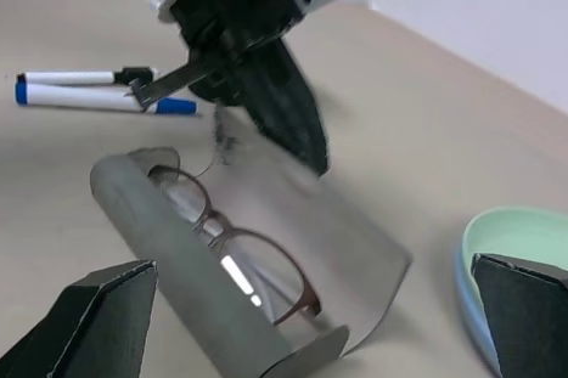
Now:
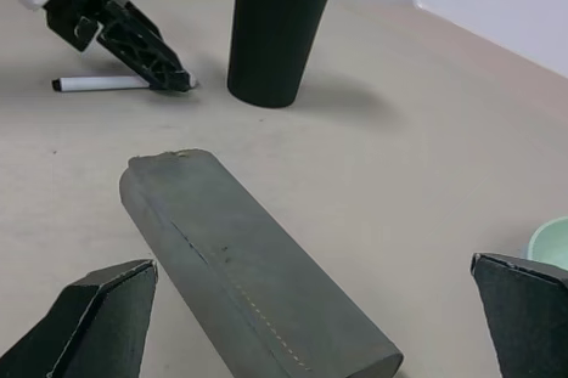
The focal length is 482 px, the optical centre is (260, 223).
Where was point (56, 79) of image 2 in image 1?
[21, 73]
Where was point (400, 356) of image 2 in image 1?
[348, 329]
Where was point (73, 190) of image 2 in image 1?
[44, 181]
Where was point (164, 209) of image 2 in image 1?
[136, 200]
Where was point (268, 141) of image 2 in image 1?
hidden
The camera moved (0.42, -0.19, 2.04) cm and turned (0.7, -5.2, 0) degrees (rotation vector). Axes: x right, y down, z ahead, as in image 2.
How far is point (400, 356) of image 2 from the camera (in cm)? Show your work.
Match in image 1: (348, 329)
Lens distortion: small
With the camera's turn undone = (348, 329) rotated by (-0.7, 5.2, 0) degrees = (394, 338)
Parallax in y = 338 − 356 = -18 px
Pixels from centre = 338 − 223 = 115 px
Depth = (focal length × move down − pixels from centre × move ahead) ÷ parallax = (482 × (-0.19) − 115 × 2.04) ÷ (-18) = (-91.58 − 234.6) ÷ (-18) = -326.18 ÷ (-18) = 18.1 cm
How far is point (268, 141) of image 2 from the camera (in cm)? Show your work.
Match in image 1: hidden, so can't triangulate
Estimated depth ≈ 34.2 cm
